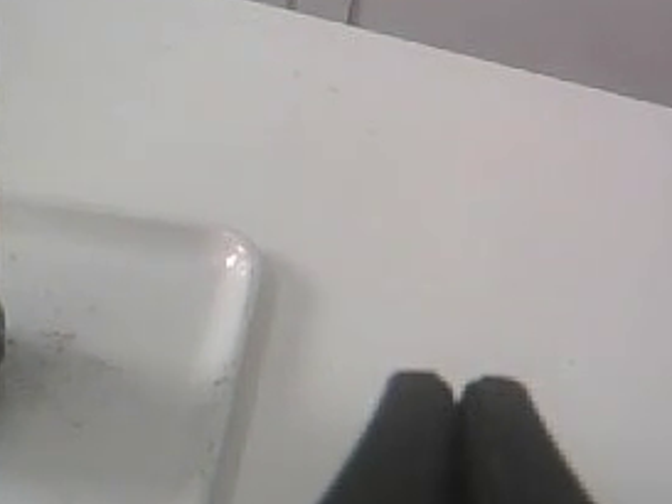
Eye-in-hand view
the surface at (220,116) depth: 25.6 inches
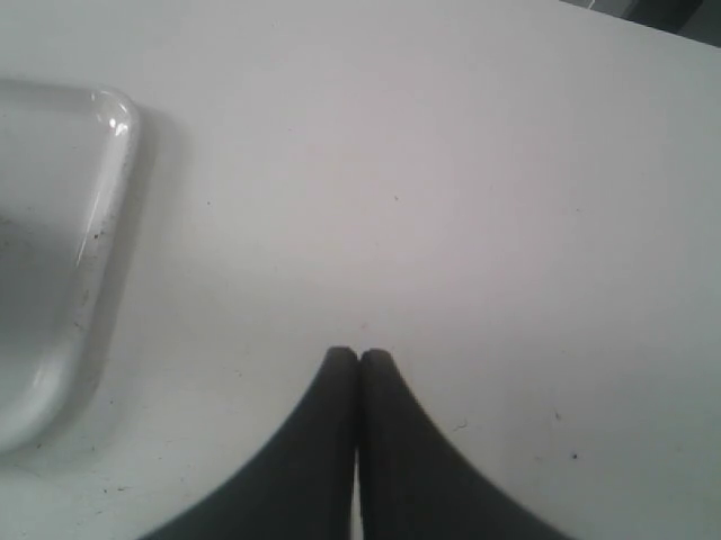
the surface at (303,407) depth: 3.6 inches
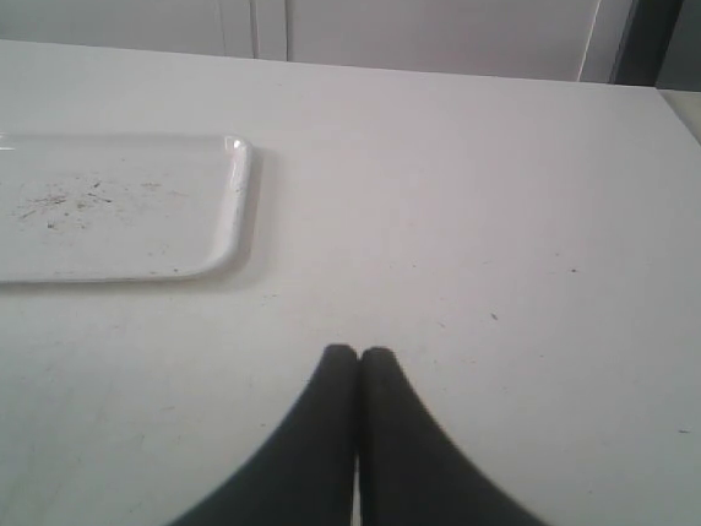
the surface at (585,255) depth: 16.5 inches
